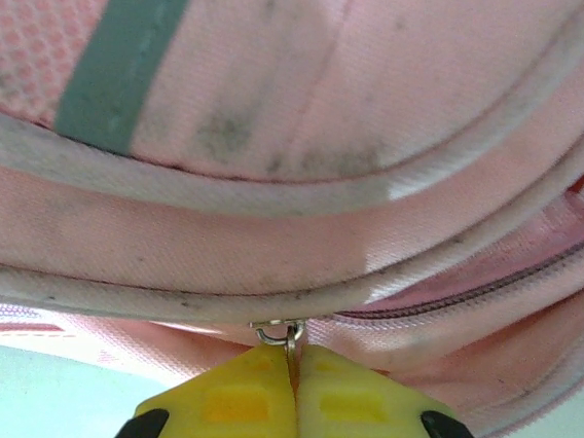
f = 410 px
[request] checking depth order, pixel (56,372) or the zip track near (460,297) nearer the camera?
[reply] the zip track near (460,297)
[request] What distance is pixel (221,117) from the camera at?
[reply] approx. 0.068 m
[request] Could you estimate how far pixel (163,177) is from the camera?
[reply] approx. 0.068 m
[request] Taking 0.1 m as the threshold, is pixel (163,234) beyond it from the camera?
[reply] no
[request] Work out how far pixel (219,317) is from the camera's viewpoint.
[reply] approx. 0.080 m
